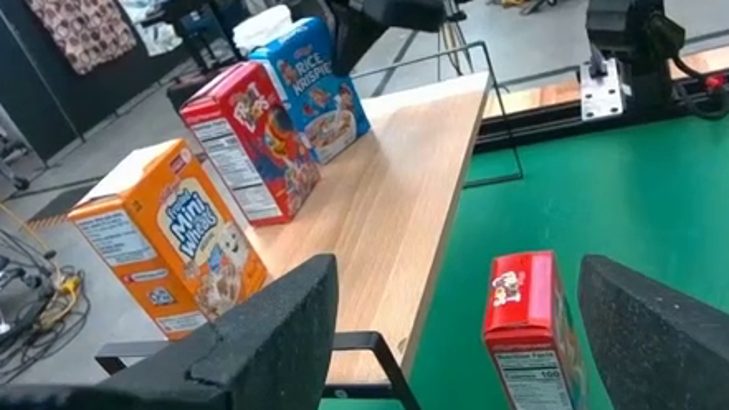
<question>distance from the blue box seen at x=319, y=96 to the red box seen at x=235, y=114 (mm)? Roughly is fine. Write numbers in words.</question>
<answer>One hundred twenty-one millimetres</answer>
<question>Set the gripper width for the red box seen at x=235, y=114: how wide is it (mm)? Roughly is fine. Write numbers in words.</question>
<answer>Seventy-six millimetres</answer>
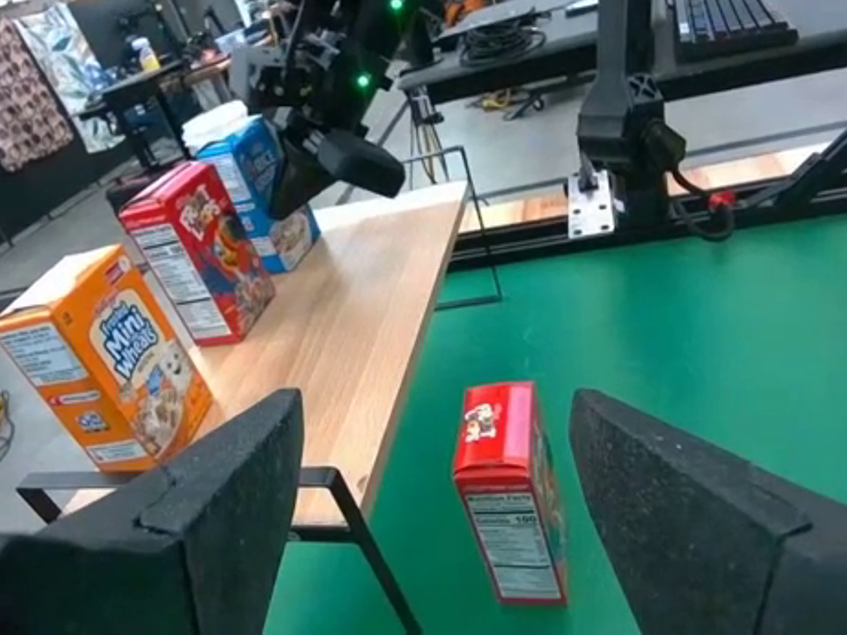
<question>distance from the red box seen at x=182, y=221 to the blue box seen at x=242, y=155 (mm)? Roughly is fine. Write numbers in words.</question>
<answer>One hundred four millimetres</answer>
